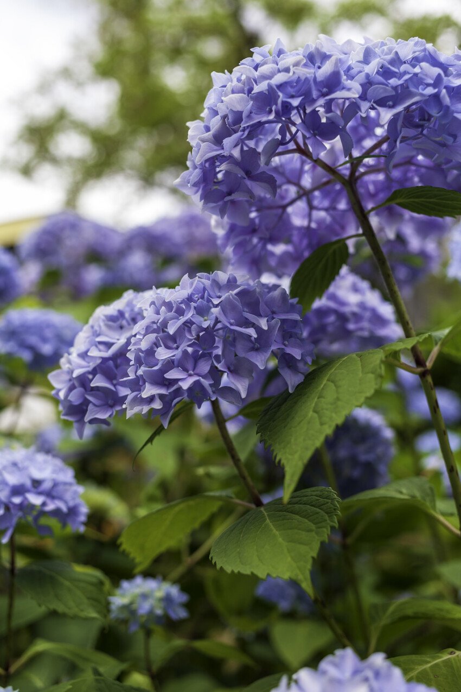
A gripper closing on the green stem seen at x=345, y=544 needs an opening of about 0.7 cm.
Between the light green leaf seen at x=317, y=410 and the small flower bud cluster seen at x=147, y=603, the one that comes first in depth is the light green leaf.
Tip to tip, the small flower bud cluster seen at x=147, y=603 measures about 6.9 cm.
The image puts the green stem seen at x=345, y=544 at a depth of 81.7 cm.
